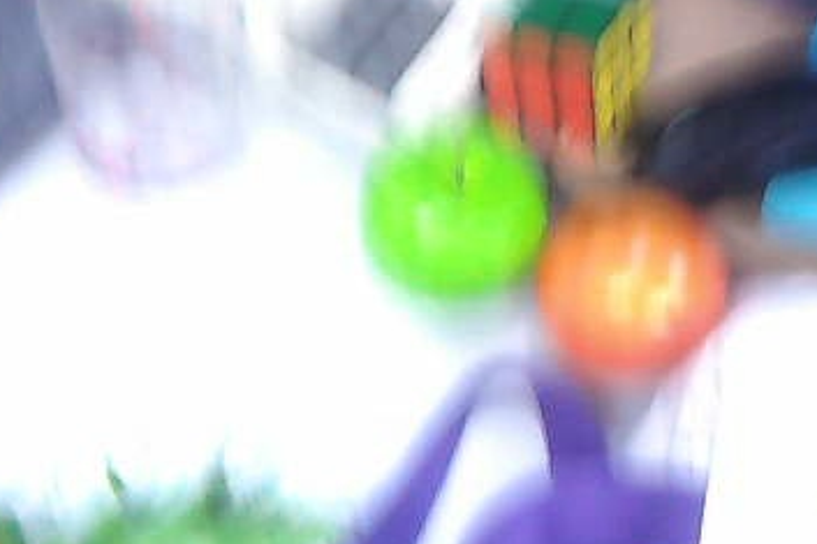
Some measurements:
Query: Passing an item from the spot of the green apple to the spot of the orange-red fruit seen at (633, 283), which image direction does it move: right or left?
Options: left | right
Result: right
Query: In this frame rotated by 180 degrees, is the green apple to the right or left of the orange-red fruit seen at (633, 283)?
Options: right | left
Result: right
